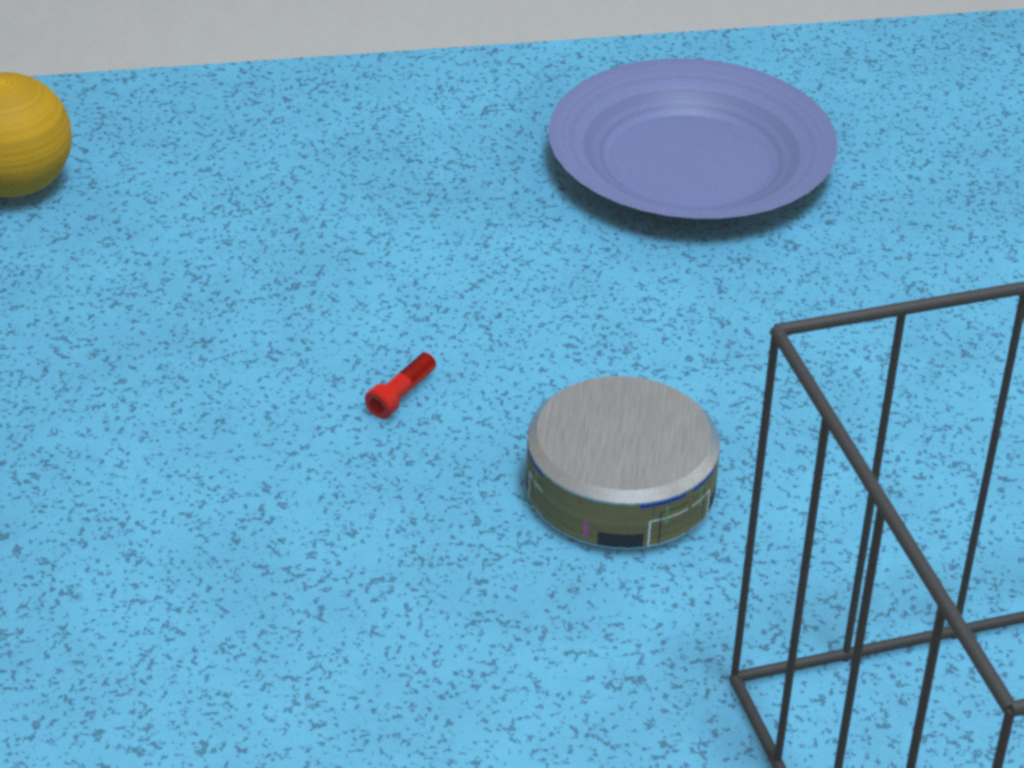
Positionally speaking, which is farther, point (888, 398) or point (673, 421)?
point (673, 421)

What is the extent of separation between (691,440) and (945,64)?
0.412 meters

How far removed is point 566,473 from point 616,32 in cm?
207.0

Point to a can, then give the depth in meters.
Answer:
(622,462), 0.998 meters

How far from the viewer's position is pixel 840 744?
834mm

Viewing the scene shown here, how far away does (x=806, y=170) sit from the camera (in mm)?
1211

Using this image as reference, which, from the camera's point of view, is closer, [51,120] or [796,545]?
[796,545]

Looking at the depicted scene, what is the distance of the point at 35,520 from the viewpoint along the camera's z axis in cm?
101.3

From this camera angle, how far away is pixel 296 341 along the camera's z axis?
1.114 m

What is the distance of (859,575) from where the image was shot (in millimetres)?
926

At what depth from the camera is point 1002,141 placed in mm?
1263

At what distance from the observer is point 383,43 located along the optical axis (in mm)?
2965

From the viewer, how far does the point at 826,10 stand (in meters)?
3.053

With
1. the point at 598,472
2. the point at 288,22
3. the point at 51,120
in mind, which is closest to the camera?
the point at 598,472

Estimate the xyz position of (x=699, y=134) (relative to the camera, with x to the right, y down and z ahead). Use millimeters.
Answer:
(102, -136, 1254)

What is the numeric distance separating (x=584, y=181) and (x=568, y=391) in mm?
189

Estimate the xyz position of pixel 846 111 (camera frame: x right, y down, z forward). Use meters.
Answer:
(0.186, -0.152, 1.282)

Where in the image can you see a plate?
[693, 138]

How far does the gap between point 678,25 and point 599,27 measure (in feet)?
0.341
